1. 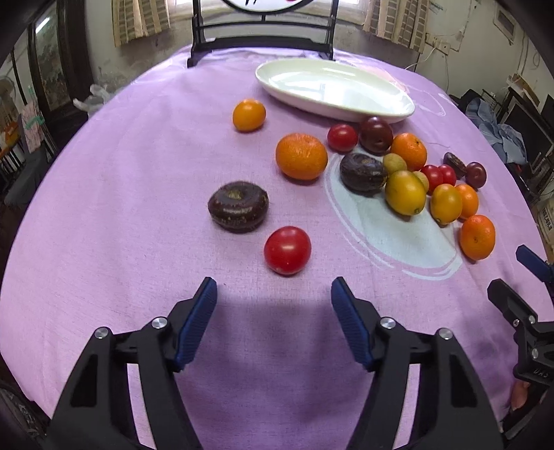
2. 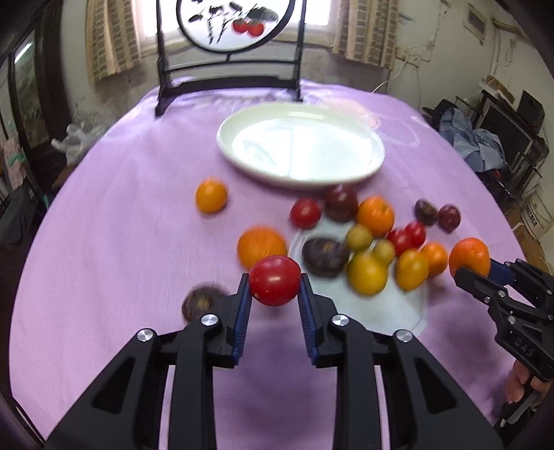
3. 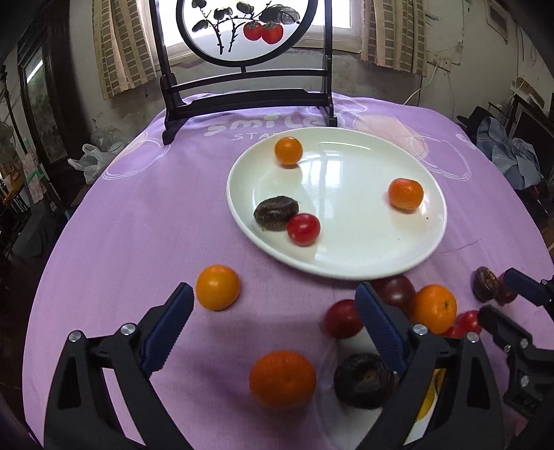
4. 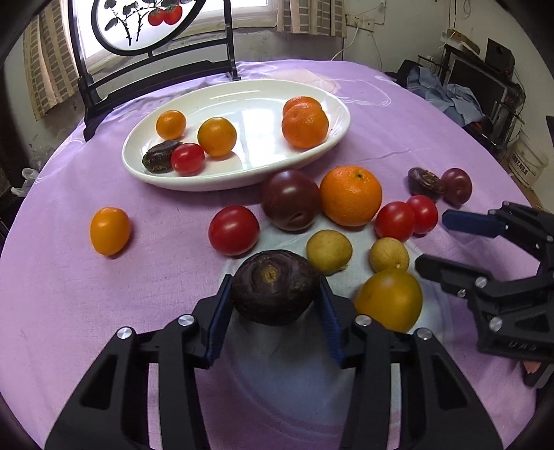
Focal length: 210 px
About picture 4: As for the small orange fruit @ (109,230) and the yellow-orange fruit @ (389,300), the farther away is the small orange fruit.
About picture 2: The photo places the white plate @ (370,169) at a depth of 23.8 centimetres.
